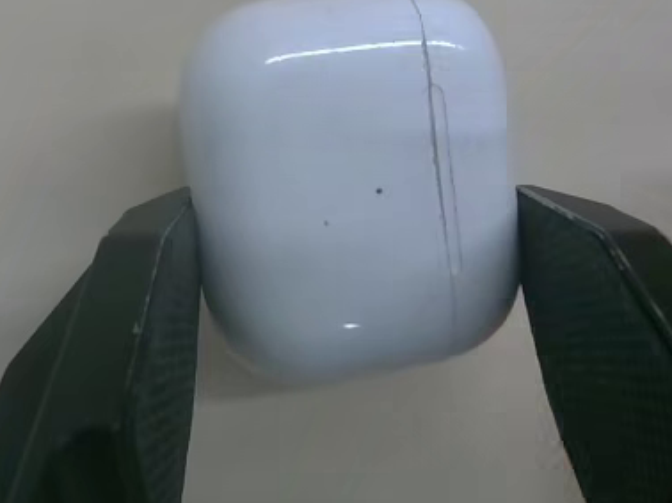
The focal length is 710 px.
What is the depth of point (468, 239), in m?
0.090
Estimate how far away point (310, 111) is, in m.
0.089
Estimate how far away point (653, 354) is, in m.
0.064
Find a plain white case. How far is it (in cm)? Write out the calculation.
Pixel: (344, 176)
Endpoints: (192, 200), (509, 168)
Size in pixels = sqrt((509 - 192)^2 + (200 - 168)^2) = 319 px
Physical size: about 4.1 cm
Distance = focal length * physical size / size in pixels = 710 * 4.1 / 319 = 9.1 cm
